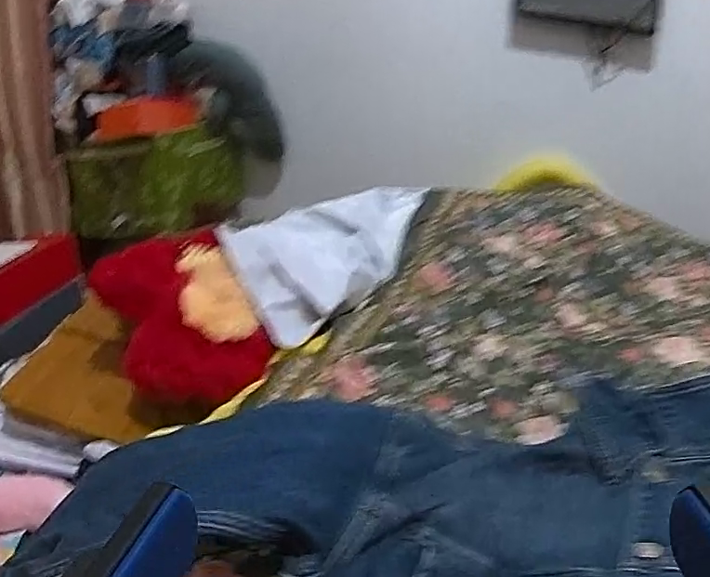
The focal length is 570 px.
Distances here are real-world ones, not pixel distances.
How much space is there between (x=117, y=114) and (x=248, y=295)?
1.030m

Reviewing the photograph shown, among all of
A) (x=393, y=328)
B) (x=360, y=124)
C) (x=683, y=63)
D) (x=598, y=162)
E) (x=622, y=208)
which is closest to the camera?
(x=393, y=328)

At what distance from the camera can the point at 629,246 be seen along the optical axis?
835 mm

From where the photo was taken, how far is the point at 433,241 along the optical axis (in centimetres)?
85.8

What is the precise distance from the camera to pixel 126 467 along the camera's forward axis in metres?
0.409

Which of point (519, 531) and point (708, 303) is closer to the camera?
point (519, 531)

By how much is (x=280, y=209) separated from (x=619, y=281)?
1369 millimetres

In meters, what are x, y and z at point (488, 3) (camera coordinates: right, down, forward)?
(0.358, -0.830, 1.473)

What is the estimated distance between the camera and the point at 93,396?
25.53 inches

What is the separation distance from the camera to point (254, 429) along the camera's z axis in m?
0.435

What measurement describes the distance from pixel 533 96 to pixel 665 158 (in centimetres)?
42.9

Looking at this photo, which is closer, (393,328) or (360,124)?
(393,328)

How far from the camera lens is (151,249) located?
0.716 m

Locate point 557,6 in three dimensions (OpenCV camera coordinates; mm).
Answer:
(518, -775, 1342)

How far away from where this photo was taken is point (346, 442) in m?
0.436

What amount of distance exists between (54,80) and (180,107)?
1.620 ft

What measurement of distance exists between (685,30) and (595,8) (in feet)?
0.915

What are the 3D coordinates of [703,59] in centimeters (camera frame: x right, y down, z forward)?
(95.0, -67.2, 130.0)

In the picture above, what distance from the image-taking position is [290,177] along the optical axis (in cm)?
190.2

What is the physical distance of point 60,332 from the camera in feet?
2.491

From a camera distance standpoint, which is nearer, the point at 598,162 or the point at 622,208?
the point at 622,208

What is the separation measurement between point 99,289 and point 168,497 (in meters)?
0.596

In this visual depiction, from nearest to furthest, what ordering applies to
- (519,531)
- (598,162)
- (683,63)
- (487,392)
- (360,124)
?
1. (519,531)
2. (487,392)
3. (683,63)
4. (598,162)
5. (360,124)
